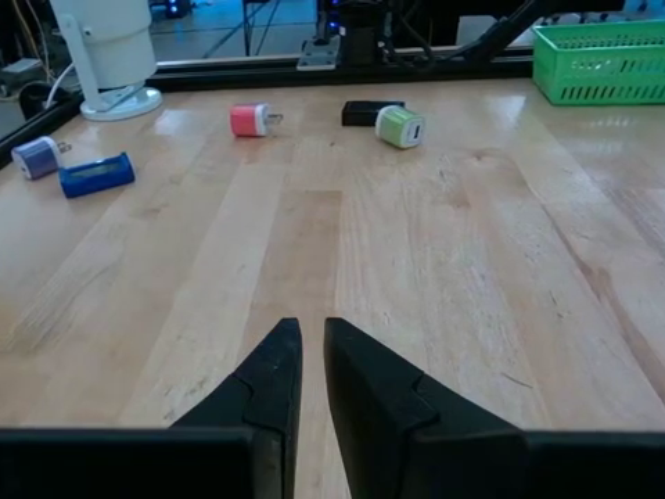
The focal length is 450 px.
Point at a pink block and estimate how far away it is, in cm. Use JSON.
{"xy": [251, 121], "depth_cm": 45.1}
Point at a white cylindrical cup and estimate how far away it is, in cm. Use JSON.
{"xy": [108, 51], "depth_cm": 51.0}
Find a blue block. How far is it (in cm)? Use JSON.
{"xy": [97, 175], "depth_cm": 39.0}
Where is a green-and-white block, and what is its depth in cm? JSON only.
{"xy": [399, 128], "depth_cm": 39.7}
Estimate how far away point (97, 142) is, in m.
0.492
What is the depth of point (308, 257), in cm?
29.3
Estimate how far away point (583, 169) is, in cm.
34.9
